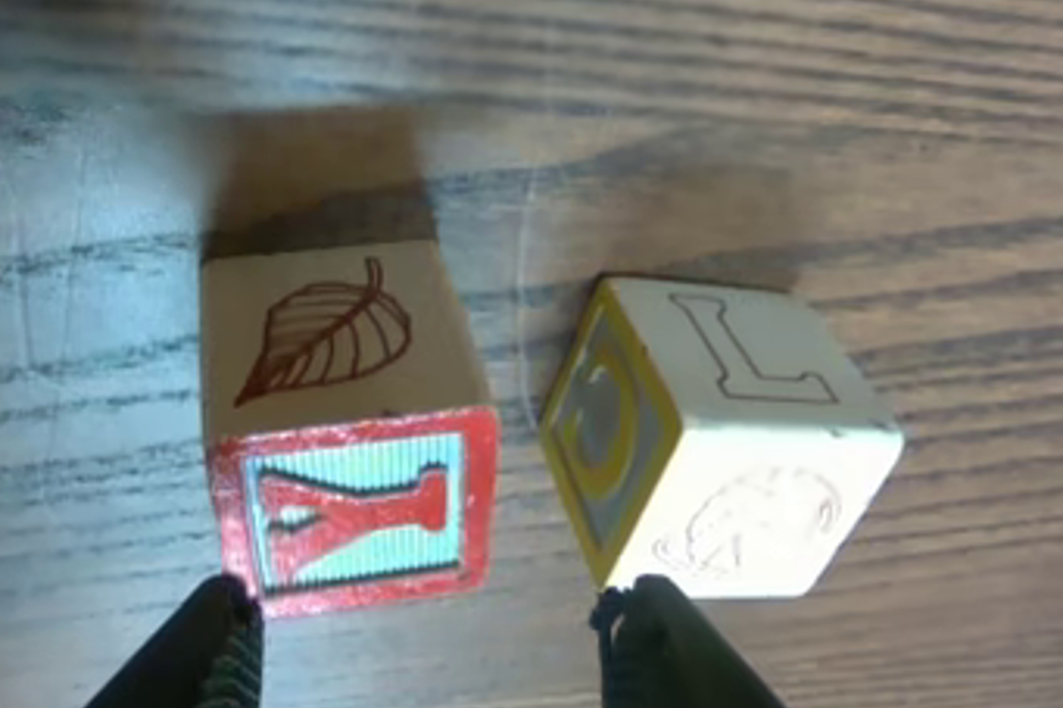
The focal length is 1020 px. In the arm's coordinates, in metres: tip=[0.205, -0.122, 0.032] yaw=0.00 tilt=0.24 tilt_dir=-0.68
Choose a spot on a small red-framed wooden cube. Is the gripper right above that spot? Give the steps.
Small red-framed wooden cube: at (353, 456)
Where the gripper would land: (389, 509)
Gap right in the image: about -0.003 m
Gap up in the image: about 0.008 m
Image right, in the arm's axes = (cos(yaw), sin(yaw)) = (cos(0.00), sin(0.00)) = (1.000, 0.000)
Image up, in the arm's axes = (-sin(yaw), cos(yaw)) = (0.000, 1.000)
Move = gap right * image right + gap up * image up = -0.003 * (1.000, 0.000) + 0.008 * (0.000, 1.000) = (-0.003, 0.008) m
Target = tip + move = (0.205, -0.122) + (-0.003, 0.008) = (0.202, -0.114) m
Length of the move = sqrt((-0.003)^2 + 0.008^2) = 0.009 m
Lined up (within 0.02 m)? 0.009 < 0.02, so yes
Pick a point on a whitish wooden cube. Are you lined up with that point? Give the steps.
Whitish wooden cube: at (734, 456)
Where the gripper would land: (389, 509)
Gap right in the image: about 0.039 m
Gap up in the image: about 0.001 m
Image right, in the arm's axes = (cos(yaw), sin(yaw)) = (cos(0.00), sin(0.00)) = (1.000, 0.000)
Image up, in the arm's axes = (-sin(yaw), cos(yaw)) = (0.000, 1.000)
Move = gap right * image right + gap up * image up = 0.039 * (1.000, 0.000) + 0.001 * (0.000, 1.000) = (0.039, 0.001) m
Target = tip + move = (0.205, -0.122) + (0.039, 0.001) = (0.244, -0.121) m
Length of the move = sqrt(0.039^2 + 0.001^2) = 0.039 m
Lined up (within 0.02 m)? 0.039 >= 0.02, so no
